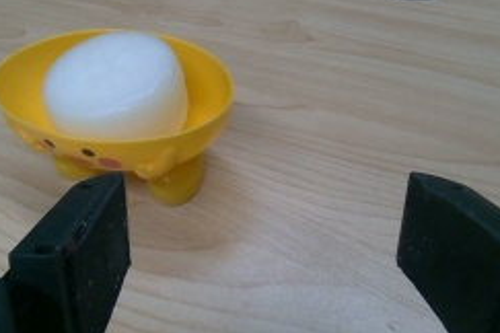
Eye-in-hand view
<question>Does hugging the left side of the frame give more or less clearance from the white ball than hugging the right side?</question>
<answer>less</answer>
<question>If the white ball were knocked straight sideways toward the closer of the photo's left and right edges, which edge would it head for, left or right?</question>
<answer>left</answer>
